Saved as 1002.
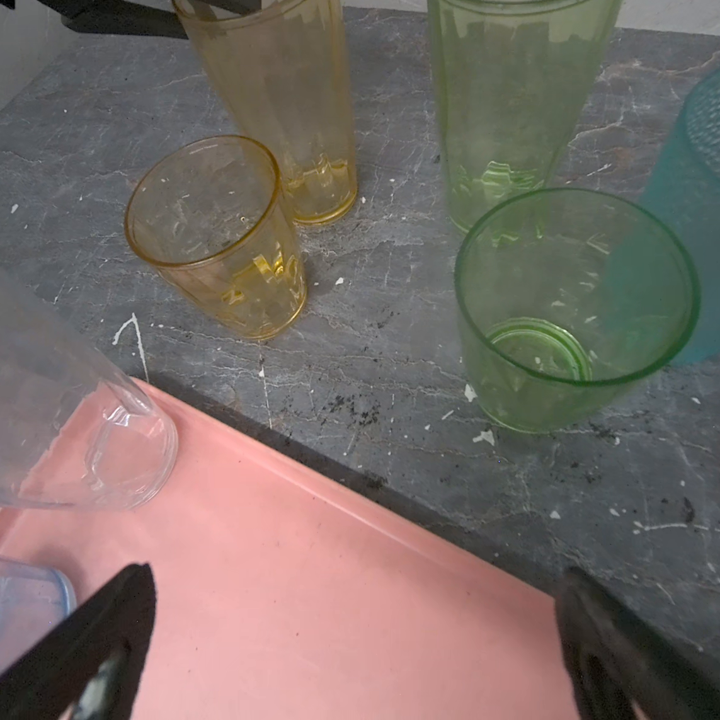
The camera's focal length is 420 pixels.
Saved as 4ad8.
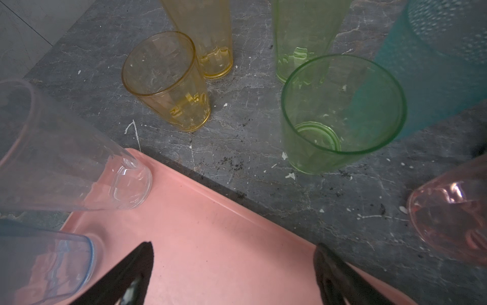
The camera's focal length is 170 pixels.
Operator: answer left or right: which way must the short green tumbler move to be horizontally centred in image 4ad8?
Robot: Left
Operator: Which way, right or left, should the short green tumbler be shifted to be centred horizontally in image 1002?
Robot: Left
